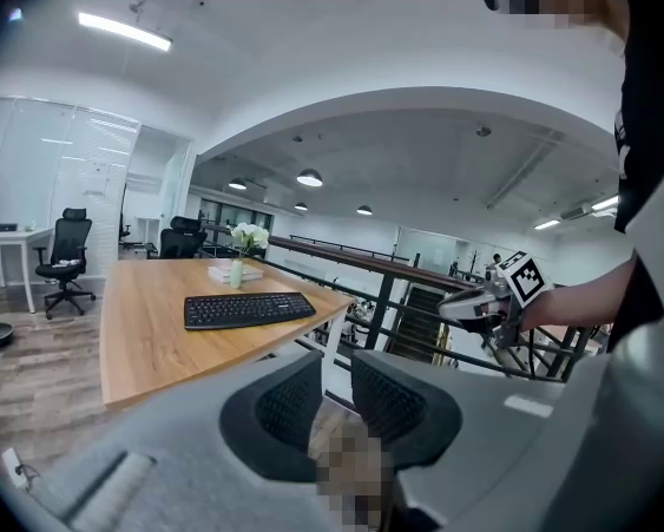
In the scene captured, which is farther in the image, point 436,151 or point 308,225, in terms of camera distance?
point 308,225

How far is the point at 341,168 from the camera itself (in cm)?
443.9

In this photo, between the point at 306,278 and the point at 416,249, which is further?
the point at 416,249

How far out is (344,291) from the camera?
115.5cm

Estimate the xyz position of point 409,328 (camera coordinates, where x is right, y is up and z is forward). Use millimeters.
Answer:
(2275, -1841, 4794)

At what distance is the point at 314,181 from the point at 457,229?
4.570 meters

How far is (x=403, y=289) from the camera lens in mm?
5078

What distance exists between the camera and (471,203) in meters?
4.492

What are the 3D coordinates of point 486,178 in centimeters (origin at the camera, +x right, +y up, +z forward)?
(355.1, 201.9, 305.1)

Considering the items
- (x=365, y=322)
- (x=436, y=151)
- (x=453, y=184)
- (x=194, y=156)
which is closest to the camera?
(x=365, y=322)

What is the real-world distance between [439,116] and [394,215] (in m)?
3.539

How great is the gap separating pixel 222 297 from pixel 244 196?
5898 millimetres

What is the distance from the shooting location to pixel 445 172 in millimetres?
3430

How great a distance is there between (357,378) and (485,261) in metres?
6.685

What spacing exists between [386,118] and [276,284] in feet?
10.439

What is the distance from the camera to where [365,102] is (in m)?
1.075

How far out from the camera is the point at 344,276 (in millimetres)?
6585

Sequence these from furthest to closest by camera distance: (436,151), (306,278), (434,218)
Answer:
(434,218), (436,151), (306,278)

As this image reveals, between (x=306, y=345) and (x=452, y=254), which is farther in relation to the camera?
(x=452, y=254)

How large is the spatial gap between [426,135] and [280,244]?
3.183 m

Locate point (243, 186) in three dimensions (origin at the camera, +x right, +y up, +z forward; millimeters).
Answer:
(-2606, 2323, 4677)

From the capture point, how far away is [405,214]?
5.356 m

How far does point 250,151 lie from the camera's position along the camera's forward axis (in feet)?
13.680
